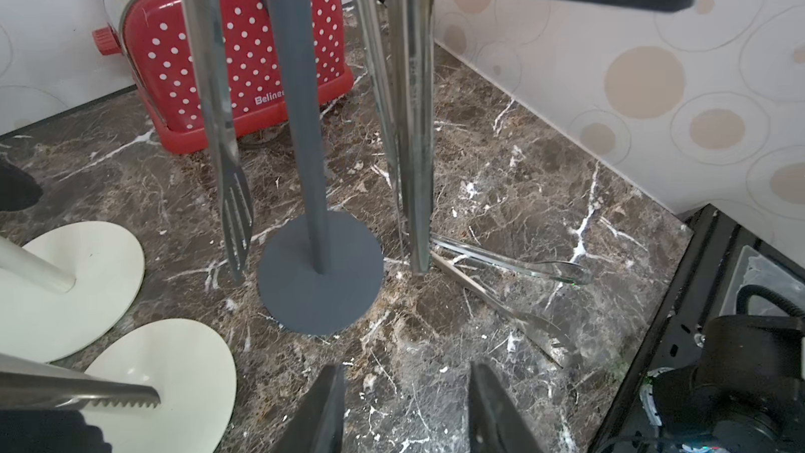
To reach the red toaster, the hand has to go left.
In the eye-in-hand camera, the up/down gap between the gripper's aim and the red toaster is 7.0 cm up.
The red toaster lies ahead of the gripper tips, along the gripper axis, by 29.4 cm.
